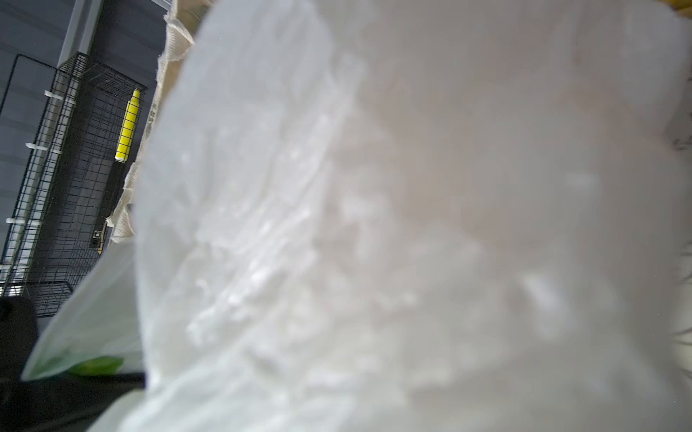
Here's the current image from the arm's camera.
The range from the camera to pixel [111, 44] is 0.481 m.
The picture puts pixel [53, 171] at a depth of 0.433 m.
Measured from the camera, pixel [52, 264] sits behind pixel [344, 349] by 0.374 m.
